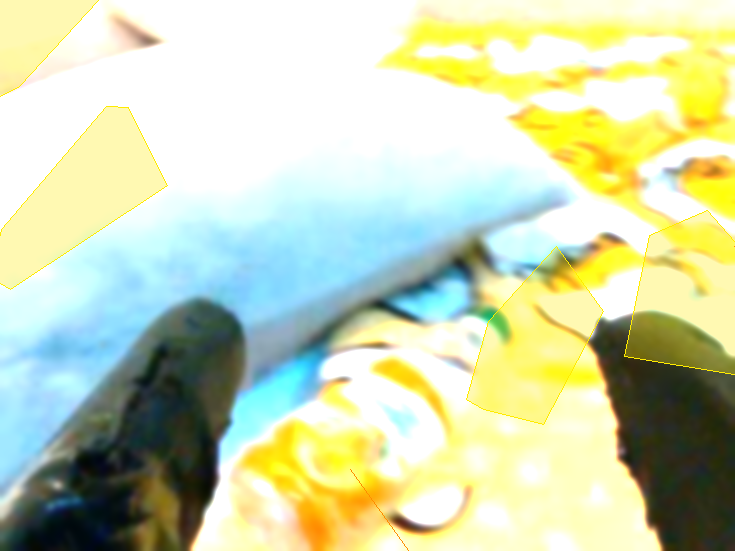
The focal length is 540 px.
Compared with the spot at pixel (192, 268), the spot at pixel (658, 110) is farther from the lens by 34.5 cm.
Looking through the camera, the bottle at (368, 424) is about 23.6 cm away.
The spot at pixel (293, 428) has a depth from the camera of 23.3 cm.
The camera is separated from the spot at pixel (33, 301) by 25.9 cm.
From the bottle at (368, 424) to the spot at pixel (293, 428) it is 3.2 cm.
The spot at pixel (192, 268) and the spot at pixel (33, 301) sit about 7.3 cm from each other.
